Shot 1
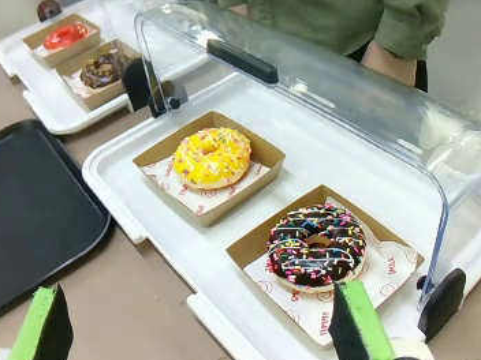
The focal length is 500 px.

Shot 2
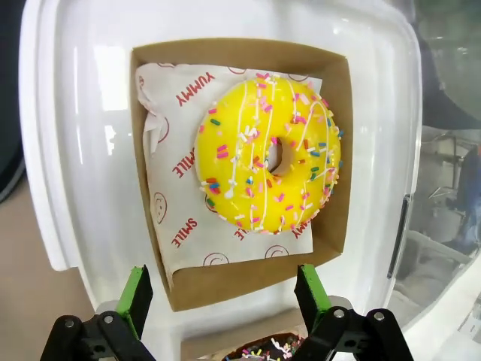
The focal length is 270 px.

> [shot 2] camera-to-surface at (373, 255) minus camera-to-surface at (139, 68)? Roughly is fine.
14 cm
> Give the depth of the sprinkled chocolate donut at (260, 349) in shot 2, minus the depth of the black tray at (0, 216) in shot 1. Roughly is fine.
-43 cm
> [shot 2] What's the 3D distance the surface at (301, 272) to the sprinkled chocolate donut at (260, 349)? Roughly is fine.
10 cm
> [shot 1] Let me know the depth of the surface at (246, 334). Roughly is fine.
43 cm
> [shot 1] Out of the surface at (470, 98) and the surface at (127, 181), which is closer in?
the surface at (127, 181)
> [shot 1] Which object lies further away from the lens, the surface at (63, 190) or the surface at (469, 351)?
the surface at (63, 190)
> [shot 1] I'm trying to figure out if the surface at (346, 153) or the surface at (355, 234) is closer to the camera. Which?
the surface at (355, 234)
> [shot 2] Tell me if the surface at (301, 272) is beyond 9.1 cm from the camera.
yes
